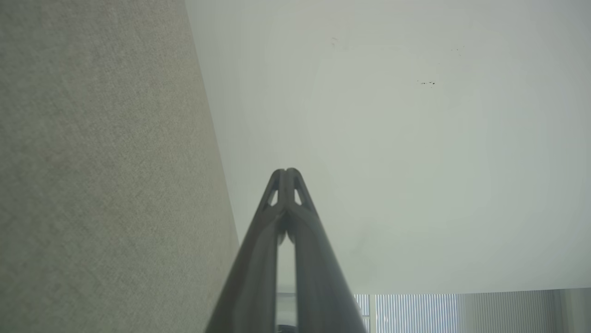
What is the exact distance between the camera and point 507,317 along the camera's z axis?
105.7 centimetres

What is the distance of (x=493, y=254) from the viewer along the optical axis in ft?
3.021

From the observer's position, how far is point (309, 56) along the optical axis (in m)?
0.535

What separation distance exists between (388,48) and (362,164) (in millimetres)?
332

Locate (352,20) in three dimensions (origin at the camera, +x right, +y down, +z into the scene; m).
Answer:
(0.129, -0.307, 0.489)

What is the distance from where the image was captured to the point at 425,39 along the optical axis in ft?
1.645

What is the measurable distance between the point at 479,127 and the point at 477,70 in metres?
0.173

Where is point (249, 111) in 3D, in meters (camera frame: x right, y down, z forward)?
(-0.123, -0.134, 0.623)

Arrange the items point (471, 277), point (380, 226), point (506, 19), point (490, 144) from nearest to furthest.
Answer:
point (506, 19)
point (490, 144)
point (380, 226)
point (471, 277)

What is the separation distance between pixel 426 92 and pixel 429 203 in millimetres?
412

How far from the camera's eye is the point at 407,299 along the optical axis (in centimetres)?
111.3

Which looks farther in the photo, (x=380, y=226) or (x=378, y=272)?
(x=378, y=272)

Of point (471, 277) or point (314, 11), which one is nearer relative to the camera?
point (314, 11)

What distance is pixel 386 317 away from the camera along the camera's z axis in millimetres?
1096

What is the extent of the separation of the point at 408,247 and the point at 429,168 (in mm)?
406

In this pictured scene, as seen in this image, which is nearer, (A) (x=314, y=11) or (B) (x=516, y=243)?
(A) (x=314, y=11)

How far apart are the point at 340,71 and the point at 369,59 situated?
70 mm

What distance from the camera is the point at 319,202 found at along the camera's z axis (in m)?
0.794

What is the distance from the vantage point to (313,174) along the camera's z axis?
73.9 cm

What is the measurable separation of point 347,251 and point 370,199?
12.38 inches

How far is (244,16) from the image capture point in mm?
494

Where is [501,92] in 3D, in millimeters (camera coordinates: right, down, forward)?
(537, -174, 557)

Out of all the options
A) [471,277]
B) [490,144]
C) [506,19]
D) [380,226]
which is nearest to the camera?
[506,19]
